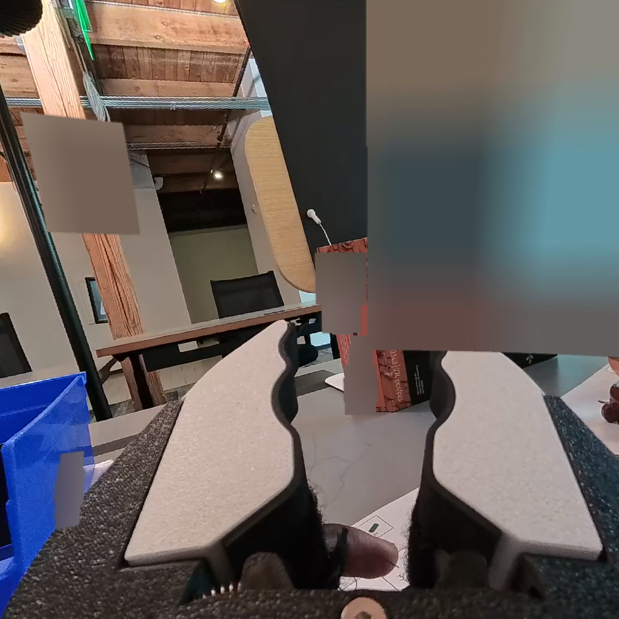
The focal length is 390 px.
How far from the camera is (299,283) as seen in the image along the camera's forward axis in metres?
0.502

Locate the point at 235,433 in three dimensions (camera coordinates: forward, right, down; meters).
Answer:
(0.084, -0.015, 0.027)

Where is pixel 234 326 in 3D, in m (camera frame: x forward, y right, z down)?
(1.793, -0.309, 0.088)

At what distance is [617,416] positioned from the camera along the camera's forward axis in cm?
27.5

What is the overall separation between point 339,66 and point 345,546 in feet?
2.082

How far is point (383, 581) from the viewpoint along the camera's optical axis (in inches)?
7.07

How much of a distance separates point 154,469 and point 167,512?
1.1 cm

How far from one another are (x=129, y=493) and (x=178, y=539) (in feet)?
0.050

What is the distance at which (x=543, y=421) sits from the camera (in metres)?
0.076

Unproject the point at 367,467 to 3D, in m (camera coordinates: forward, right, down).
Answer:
(0.306, 0.049, 0.130)

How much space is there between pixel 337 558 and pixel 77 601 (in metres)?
0.093

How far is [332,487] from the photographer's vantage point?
0.288 meters

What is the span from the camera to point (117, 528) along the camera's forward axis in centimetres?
6.7

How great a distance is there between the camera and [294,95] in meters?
0.567

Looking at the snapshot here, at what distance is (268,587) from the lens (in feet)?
0.178

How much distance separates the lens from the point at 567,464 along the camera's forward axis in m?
0.066
